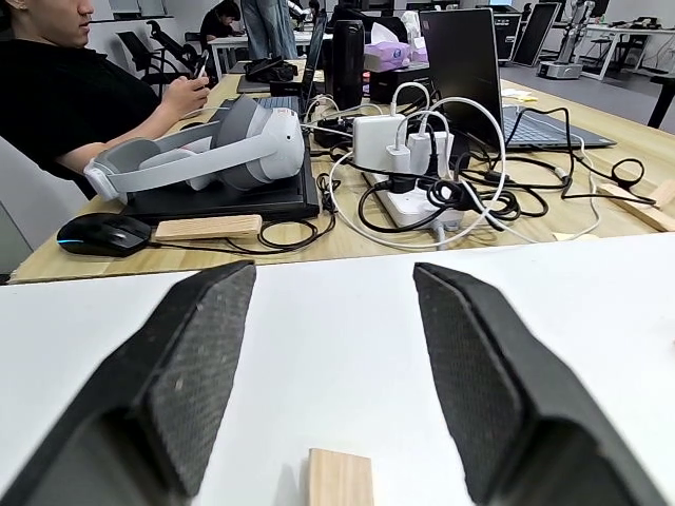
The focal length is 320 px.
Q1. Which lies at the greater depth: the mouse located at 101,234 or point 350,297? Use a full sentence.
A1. Between the mouse located at 101,234 and point 350,297, the one lying at greater depth is the mouse located at 101,234.

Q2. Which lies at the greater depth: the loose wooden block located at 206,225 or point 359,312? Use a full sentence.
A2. Between the loose wooden block located at 206,225 and point 359,312, the one lying at greater depth is the loose wooden block located at 206,225.

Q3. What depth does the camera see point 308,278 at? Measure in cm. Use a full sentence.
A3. In this image, the depth of point 308,278 is roughly 30.8 centimeters.

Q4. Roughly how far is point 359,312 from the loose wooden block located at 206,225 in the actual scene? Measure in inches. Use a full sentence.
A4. Taking depth into account, point 359,312 and the loose wooden block located at 206,225 are 8.4 inches apart.

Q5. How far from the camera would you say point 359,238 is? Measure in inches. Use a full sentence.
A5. Point 359,238 appears at a camera distance of 14.6 inches.

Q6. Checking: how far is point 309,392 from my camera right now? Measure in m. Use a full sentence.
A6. The distance from the camera to point 309,392 is 0.218 meters.

